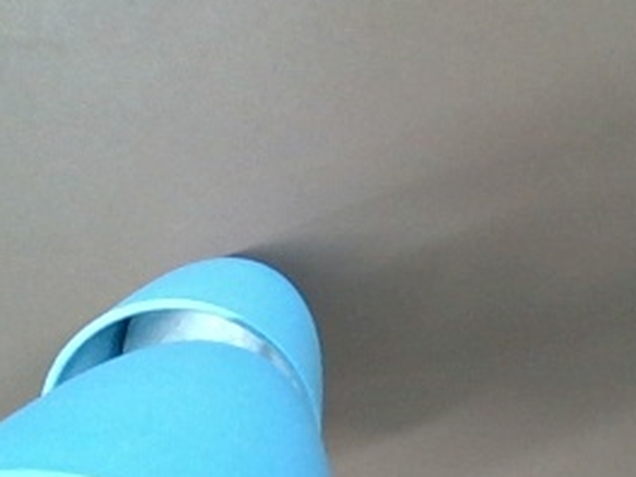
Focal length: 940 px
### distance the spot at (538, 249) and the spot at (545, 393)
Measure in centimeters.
The straight-line distance between the spot at (538, 249) and the spot at (545, 393) is 5.8 centimeters.

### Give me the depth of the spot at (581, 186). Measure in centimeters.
Measured from the camera, the spot at (581, 186) is 33.9 centimeters away.

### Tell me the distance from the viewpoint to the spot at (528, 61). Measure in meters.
The estimated depth of the spot at (528, 61) from the camera is 0.331 meters.

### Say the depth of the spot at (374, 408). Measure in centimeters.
Relative to the camera, the spot at (374, 408) sits at a depth of 36.2 centimeters.

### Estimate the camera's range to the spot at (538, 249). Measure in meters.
The distance from the camera to the spot at (538, 249) is 0.344 meters.

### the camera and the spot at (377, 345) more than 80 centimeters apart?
Nope

